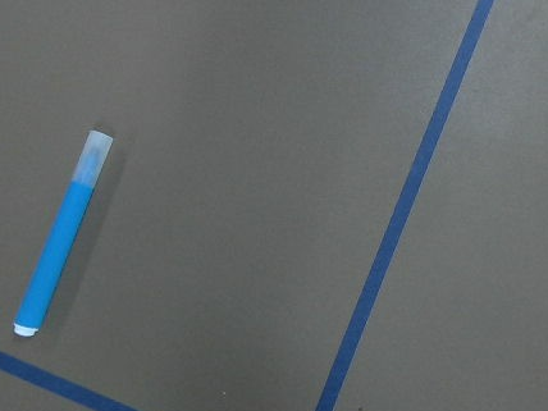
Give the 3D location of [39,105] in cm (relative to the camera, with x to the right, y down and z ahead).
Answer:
(-15.6, -6.7, 39.9)

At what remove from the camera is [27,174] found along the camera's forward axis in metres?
0.39

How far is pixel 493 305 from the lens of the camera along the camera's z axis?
37.9 centimetres

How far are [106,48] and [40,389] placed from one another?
22.4cm

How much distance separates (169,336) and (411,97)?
0.22 metres

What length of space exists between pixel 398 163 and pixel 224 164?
0.12 m

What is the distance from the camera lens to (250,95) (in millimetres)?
397

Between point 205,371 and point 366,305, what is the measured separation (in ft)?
0.36

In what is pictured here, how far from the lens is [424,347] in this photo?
0.38 meters

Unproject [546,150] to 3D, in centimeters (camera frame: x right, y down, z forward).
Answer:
(18.4, -3.7, 38.9)

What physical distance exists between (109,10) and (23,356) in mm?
232

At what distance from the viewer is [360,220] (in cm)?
38.6

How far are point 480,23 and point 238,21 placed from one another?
169 mm

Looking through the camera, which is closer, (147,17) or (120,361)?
(120,361)

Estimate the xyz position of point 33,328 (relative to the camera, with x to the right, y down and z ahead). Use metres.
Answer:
(-0.146, 0.075, 0.375)

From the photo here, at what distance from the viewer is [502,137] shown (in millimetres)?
391

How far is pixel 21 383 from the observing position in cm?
38.0

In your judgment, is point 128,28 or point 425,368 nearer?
point 425,368

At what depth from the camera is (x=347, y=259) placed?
0.38 meters

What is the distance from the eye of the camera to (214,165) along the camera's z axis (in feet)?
1.29
